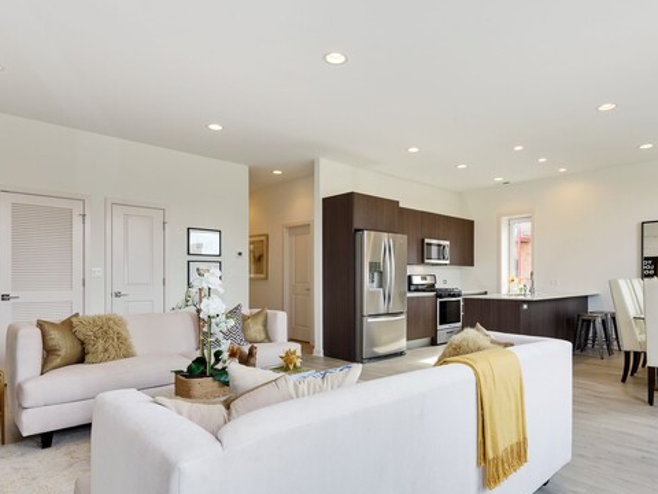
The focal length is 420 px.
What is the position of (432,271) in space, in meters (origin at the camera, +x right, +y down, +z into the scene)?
(1.88, 0.44, 7.49)

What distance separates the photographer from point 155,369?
3.23 m

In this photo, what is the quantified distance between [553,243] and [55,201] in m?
7.02

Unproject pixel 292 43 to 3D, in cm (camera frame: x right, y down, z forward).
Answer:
(-24, -140, 306)

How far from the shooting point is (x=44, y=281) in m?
4.79

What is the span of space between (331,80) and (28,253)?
12.1ft

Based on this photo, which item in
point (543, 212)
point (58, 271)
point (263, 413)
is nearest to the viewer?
point (263, 413)

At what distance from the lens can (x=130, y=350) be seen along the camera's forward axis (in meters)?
3.48

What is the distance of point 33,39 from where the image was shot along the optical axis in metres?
3.14

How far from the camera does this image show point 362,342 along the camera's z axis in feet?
17.6

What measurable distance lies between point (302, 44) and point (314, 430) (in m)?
2.75

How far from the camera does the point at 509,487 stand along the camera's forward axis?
1.72 meters

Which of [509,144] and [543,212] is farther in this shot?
[543,212]

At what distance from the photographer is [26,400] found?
275 centimetres

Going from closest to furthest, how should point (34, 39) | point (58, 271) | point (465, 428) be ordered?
point (465, 428), point (34, 39), point (58, 271)

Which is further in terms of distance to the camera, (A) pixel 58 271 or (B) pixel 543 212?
(B) pixel 543 212

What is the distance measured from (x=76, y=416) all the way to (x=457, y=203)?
7.10 m

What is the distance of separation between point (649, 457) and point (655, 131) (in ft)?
12.6

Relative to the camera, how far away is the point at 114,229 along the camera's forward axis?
524 cm

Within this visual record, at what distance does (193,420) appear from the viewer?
1160 millimetres

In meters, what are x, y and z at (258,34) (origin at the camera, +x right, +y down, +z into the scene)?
(-0.46, -1.41, 2.97)

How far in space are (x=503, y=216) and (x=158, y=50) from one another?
623 cm

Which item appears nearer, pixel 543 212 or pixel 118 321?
pixel 118 321
